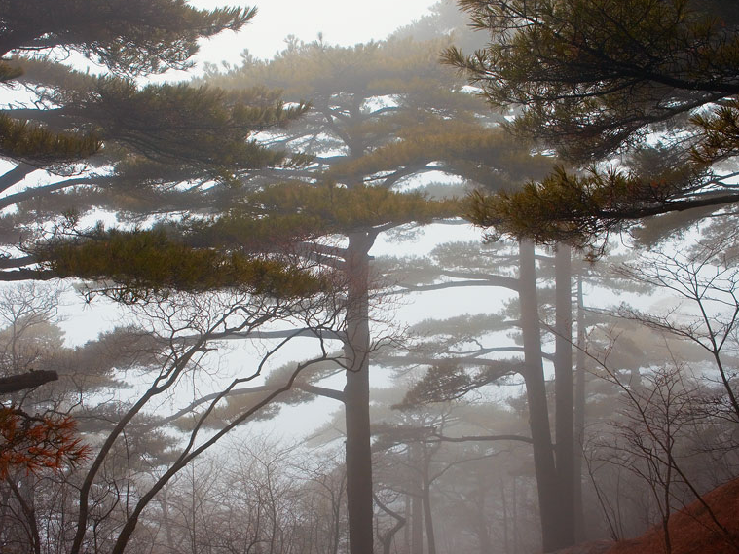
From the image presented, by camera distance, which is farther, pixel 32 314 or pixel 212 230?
pixel 32 314

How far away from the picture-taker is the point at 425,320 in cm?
1667

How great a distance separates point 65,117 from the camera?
6191 millimetres

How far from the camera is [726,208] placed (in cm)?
1014

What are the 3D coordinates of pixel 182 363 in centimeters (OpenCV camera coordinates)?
(-175, 81, 502)

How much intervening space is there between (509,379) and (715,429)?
6.51 meters

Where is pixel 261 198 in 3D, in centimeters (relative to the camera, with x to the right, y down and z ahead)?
(-155, -112, 768)

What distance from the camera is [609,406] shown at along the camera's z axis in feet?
66.9

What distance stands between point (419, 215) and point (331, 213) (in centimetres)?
121

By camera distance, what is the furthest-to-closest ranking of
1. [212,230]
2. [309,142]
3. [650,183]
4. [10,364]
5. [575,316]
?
[575,316] > [309,142] > [10,364] > [212,230] > [650,183]

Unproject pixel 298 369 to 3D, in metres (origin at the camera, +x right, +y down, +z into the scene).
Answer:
(-0.73, 0.93, 5.49)

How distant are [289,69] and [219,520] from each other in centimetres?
930

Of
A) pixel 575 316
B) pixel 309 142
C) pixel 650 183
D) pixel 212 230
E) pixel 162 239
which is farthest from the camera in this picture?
pixel 575 316

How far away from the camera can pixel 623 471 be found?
20.3m

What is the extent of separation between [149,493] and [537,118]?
4.65m

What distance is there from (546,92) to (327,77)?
264 inches

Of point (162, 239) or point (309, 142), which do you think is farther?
point (309, 142)

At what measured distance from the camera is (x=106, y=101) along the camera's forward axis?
577cm

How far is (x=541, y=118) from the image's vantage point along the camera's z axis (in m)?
4.97

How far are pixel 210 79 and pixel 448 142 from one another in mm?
5717

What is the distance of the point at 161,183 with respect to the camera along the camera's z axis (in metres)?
7.07

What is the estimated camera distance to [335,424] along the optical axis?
26.7 m
